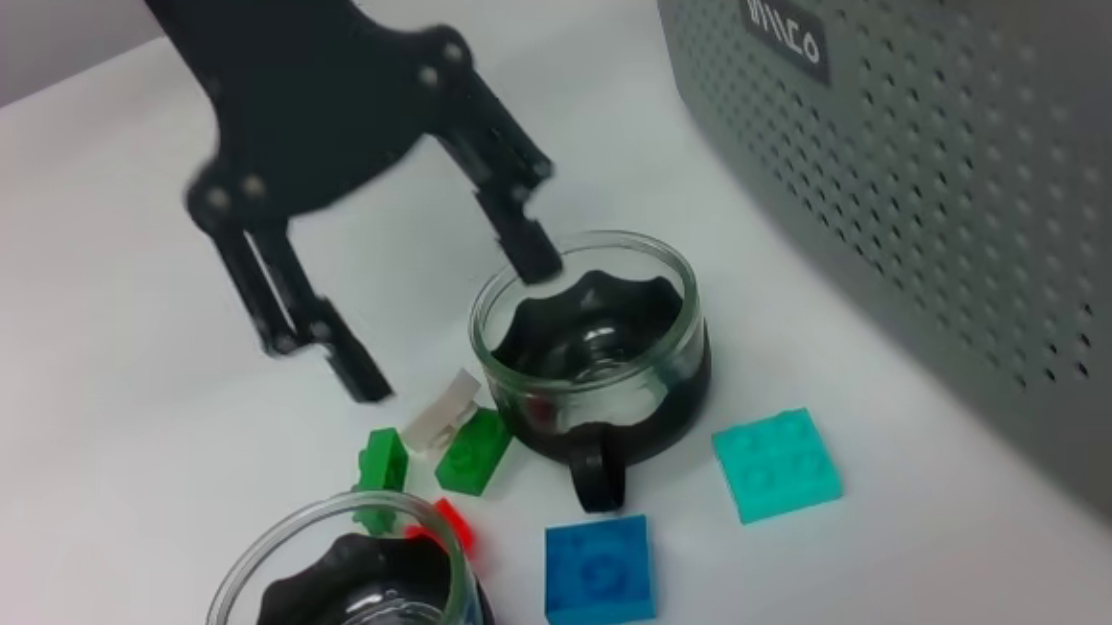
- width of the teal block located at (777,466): 3.1 centimetres.
